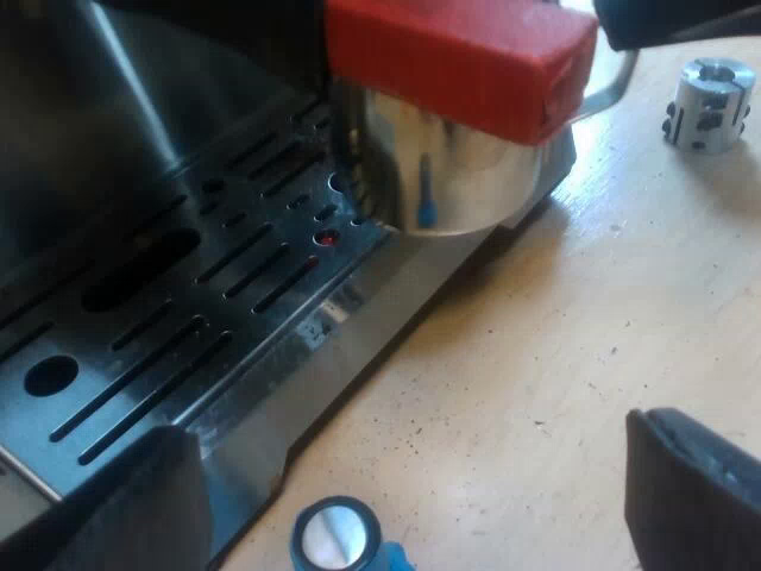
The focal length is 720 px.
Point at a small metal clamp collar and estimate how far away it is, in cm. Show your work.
Location: (710, 104)
Opposite edges: (695, 152), (722, 58)
Apparent span = sqrt((722 - 695)^2 + (152 - 58)^2) = 98 px
Physical span ≈ 5.4 cm
Distance from the camera = focal length * physical span / apparent span = 720 * 5.4 / 98 = 39.7 cm
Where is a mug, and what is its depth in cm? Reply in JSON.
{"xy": [458, 161], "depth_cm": 16.0}
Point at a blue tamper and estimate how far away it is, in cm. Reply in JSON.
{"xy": [339, 538], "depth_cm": 19.4}
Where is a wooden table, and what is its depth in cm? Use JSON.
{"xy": [571, 345], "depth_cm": 32.3}
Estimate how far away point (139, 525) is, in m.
0.095
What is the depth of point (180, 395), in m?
0.249
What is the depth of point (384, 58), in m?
0.130
